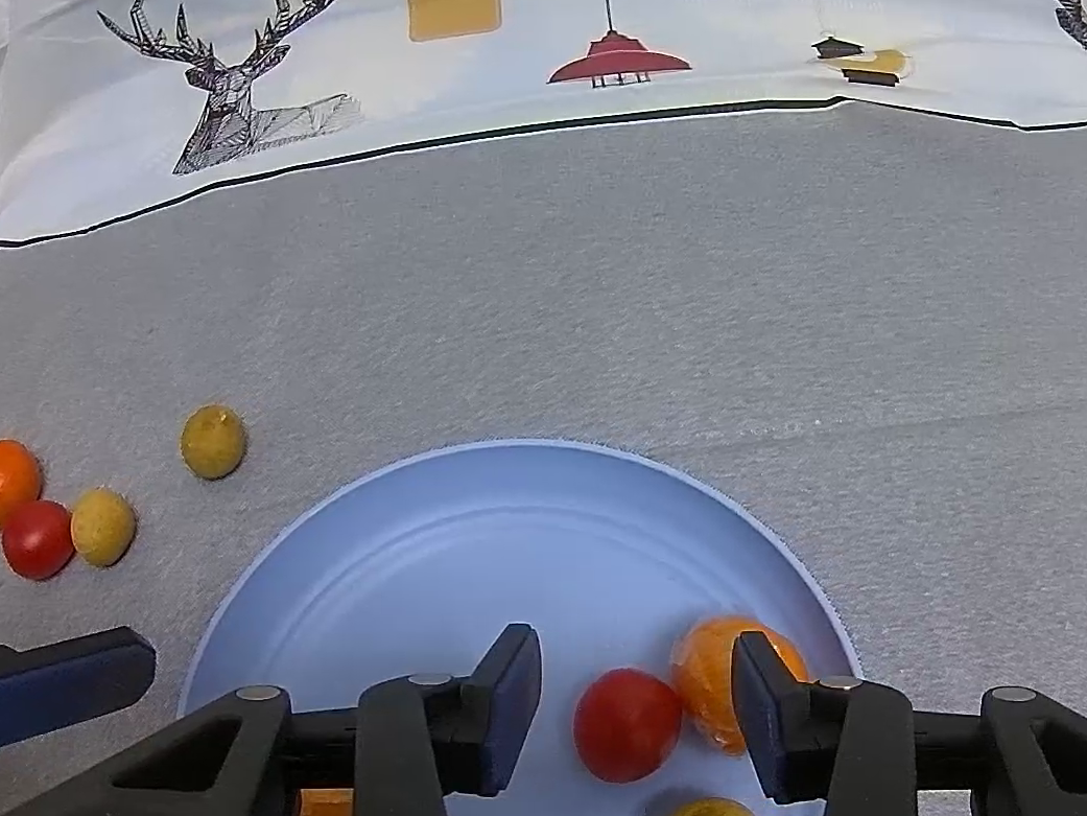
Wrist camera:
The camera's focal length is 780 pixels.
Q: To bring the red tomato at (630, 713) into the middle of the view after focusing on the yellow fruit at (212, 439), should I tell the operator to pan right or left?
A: right
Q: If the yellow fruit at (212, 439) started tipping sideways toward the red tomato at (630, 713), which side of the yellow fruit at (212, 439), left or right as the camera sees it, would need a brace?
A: right
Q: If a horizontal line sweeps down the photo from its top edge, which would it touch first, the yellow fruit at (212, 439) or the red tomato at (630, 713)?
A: the yellow fruit
